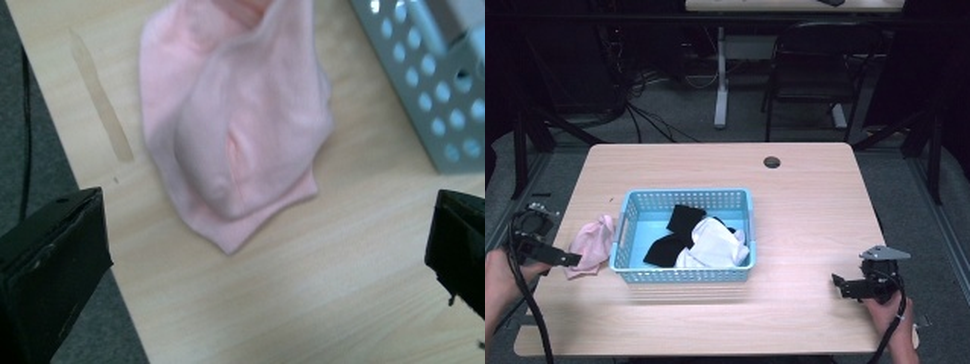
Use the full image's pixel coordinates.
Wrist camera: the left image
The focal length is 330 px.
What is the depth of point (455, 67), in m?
0.144
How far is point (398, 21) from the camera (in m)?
0.167
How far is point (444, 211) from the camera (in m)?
0.082
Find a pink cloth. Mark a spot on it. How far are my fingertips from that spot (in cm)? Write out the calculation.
Where the fingertips would meet: at (264, 204), depth ≈ 11.4 cm
Pink cloth: at (241, 123), depth ≈ 19.7 cm
Forward = object depth - fingertip depth = 19.7 - 11.4 = 8.3 cm
Right of the fingertips ≈ -0.6 cm
Down from the fingertips ≈ -4.2 cm
Total distance = √(forward² + right² + down²) = √(8.3² + (-0.6)² + (-4.2)²) = 9.3 cm
